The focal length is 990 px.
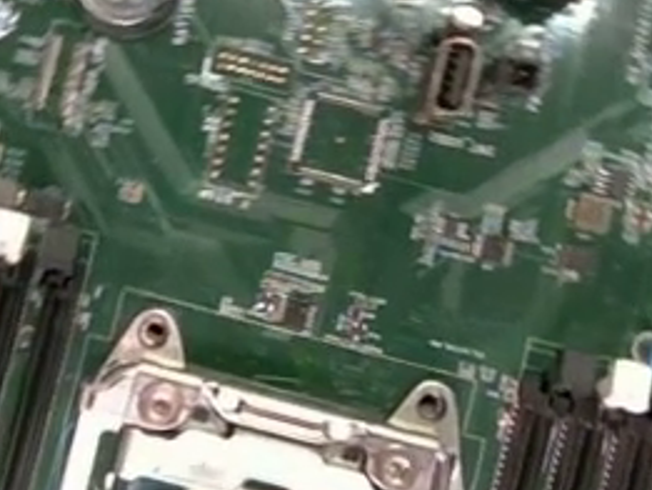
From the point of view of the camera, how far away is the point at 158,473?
187 mm

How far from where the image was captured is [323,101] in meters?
0.196

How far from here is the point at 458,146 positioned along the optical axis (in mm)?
199

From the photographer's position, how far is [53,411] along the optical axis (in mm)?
191

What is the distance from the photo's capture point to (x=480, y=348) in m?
0.200

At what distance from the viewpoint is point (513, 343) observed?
20.0 cm

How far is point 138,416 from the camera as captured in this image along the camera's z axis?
187 mm

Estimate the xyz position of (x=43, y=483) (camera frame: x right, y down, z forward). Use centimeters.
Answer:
(-5.5, 4.7, 19.0)

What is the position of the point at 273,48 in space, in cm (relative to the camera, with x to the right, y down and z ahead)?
(-1.1, -3.9, 19.5)

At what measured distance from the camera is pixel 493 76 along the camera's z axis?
7.80 inches

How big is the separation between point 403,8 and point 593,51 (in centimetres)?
3.8

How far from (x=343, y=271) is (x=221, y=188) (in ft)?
0.095

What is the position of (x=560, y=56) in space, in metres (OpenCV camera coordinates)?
(0.046, -0.038, 0.201)

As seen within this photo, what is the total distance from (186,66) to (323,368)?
65 millimetres

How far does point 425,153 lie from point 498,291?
0.030 metres

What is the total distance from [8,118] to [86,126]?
16 mm

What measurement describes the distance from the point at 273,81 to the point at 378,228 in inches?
1.41

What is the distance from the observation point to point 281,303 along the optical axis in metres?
0.196
